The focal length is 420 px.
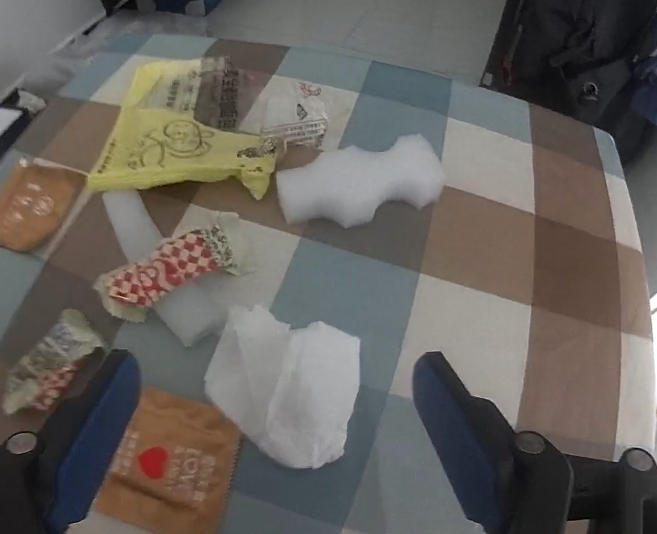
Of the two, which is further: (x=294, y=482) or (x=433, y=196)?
(x=433, y=196)

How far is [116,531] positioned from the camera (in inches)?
5.32

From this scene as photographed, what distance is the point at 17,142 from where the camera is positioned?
23.4cm

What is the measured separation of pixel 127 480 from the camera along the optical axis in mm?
146

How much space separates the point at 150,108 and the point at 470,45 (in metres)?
1.195

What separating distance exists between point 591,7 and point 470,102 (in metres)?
0.187

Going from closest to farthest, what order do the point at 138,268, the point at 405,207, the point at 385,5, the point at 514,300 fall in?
the point at 138,268 → the point at 514,300 → the point at 405,207 → the point at 385,5

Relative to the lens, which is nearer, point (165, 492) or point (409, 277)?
point (165, 492)

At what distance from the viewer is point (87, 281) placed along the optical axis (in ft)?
0.622

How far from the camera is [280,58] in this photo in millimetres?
286

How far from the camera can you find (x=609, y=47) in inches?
11.29

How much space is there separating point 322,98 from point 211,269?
0.123 meters

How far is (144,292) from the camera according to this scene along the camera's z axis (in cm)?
17.2

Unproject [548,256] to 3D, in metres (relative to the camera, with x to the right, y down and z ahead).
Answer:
(0.126, -0.005, 0.216)

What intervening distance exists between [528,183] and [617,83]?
0.195 meters

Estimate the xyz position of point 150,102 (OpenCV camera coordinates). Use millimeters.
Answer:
(-114, -107, 240)

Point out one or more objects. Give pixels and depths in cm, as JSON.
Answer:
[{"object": "checked tablecloth", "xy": [508, 247], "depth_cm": 21.7}]

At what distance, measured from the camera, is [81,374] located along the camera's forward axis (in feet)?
0.543
